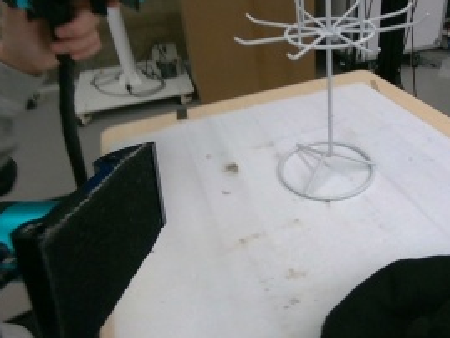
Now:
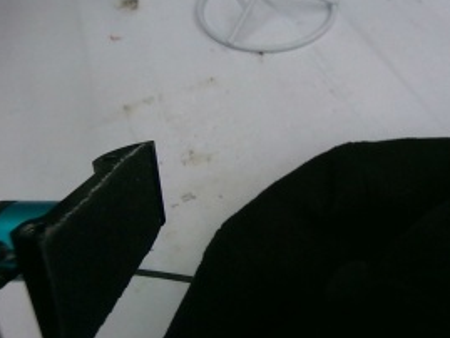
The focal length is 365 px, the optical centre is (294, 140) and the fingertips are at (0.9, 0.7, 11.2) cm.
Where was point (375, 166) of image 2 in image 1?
[420, 273]
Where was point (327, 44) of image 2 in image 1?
[372, 193]
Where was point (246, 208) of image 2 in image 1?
[344, 301]
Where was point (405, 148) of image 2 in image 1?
[437, 261]
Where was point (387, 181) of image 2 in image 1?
[429, 282]
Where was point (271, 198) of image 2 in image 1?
[357, 296]
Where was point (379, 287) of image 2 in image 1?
[435, 330]
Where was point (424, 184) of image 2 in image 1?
out of view
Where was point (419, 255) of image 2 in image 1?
out of view
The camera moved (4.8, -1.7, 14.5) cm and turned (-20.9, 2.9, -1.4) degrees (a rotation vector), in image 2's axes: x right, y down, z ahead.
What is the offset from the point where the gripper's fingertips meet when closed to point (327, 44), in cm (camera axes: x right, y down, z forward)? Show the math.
Match in image 1: (372, 193)
Lens distortion: small
With the camera's turn undone = (372, 193) rotated by (20.9, -2.9, 1.4) degrees = (354, 60)
Shift in x = 354 - 327 = 27 px
Pixels from centre = 354 - 294 = 60 px
Depth = (focal length * move right - pixels from centre * move ahead) / shift = (365 * 4.8 - 60 * 14.5) / 27 = (1752 - 870) / 27 = 882 / 27 = 32.7 cm
Right of the camera = (x - centre x) * depth / focal length = (327 - 294) * 32.7 / 365 = 3.0 cm
Down from the camera = (y - centre y) * depth / focal length = (44 - 140) * 32.7 / 365 = -8.6 cm
Offset = (right, down, depth) - fingertips = (3.0, -8.6, 32.7) - (0.9, 0.7, 11.2) = (2.1, -9.3, 21.5) cm
Between the fingers? no
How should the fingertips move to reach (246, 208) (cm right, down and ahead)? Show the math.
Match in image 1: (344, 301)
Lens distortion: small
With the camera's turn undone = (344, 301) rotated by (20.9, -2.9, 1.4) degrees = (320, 159)
Shift in x = 320 - 246 = 74 px
Pixels from centre = 320 - 294 = 26 px
Depth = (focal length * move right - pixels from centre * move ahead) / shift = (365 * 4.8 - 26 * 14.5) / 74 = (1752 - 377) / 74 = 1375 / 74 = 18.6 cm
Right of the camera = (x - centre x) * depth / focal length = (246 - 294) * 18.6 / 365 = -2.4 cm
Down from the camera = (y - centre y) * depth / focal length = (208 - 140) * 18.6 / 365 = 3.5 cm
Offset = (right, down, depth) - fingertips = (-2.4, 3.5, 18.6) - (0.9, 0.7, 11.2) = (-3.3, 2.8, 7.4) cm
Between the fingers? no
